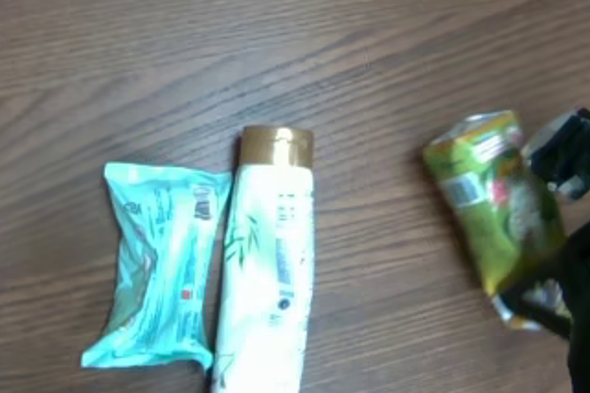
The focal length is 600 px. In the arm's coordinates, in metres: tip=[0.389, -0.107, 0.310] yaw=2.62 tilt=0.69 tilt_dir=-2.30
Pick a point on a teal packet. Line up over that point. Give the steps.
Teal packet: at (166, 199)
Where the gripper would land: (171, 264)
Error right in the picture ~ -0.004 m
Error up in the picture ~ 0.041 m
Picture right, in the arm's axes = (cos(yaw), sin(yaw)) = (cos(2.62), sin(2.62)) = (-0.867, 0.498)
Picture up, in the arm's axes = (-sin(yaw), cos(yaw)) = (-0.498, -0.867)
Move = error right * picture right + error up * picture up = -0.004 * (-0.867, 0.498) + 0.041 * (-0.498, -0.867) = (-0.017, -0.038) m
New position = tip + move = (0.389, -0.107) + (-0.017, -0.038) = (0.372, -0.145) m
Length of the move = sqrt((-0.017)**2 + (-0.038)**2) = 0.042 m
Lined up to begin with (within 0.02 m)? 0.042 >= 0.02, so no
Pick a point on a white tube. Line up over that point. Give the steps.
White tube: at (269, 258)
Where the gripper would land: (171, 264)
Error right in the picture ~ 0.059 m
Error up in the picture ~ 0.005 m
Picture right, in the arm's axes = (cos(yaw), sin(yaw)) = (cos(2.62), sin(2.62)) = (-0.867, 0.498)
Picture up, in the arm's axes = (-sin(yaw), cos(yaw)) = (-0.498, -0.867)
Move = error right * picture right + error up * picture up = 0.059 * (-0.867, 0.498) + 0.005 * (-0.498, -0.867) = (-0.054, 0.025) m
New position = tip + move = (0.389, -0.107) + (-0.054, 0.025) = (0.335, -0.082) m
Length of the move = sqrt((-0.054)**2 + 0.025**2) = 0.060 m
Lined up to begin with (within 0.02 m)? 0.060 >= 0.02, so no
